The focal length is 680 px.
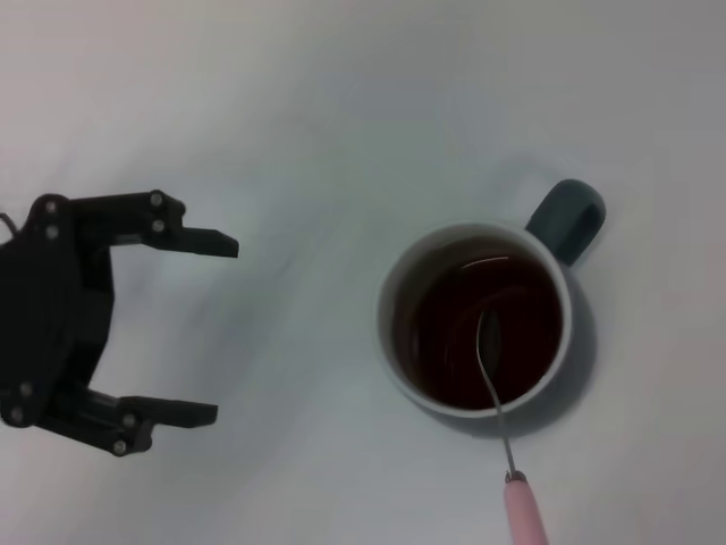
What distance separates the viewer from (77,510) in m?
0.40

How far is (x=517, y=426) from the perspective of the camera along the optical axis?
0.33 m

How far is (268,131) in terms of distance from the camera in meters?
0.42

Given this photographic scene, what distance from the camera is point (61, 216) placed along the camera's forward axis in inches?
10.06

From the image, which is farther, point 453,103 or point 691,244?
point 453,103

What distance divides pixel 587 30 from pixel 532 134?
63mm

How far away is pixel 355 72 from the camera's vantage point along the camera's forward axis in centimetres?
40.7

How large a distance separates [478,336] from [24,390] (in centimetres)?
19.6

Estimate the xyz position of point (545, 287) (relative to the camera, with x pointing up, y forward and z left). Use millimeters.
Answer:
(-7, 325, -82)

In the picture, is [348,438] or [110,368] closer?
[348,438]

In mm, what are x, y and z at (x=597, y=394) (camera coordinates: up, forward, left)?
(-57, 325, -106)

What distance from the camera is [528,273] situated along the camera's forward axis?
12.91 inches

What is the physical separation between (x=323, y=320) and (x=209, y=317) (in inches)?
2.85

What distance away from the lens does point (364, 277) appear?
37.6 cm

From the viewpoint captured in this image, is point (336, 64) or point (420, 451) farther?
point (336, 64)

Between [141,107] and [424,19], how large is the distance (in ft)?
0.63

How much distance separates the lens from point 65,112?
0.47 m
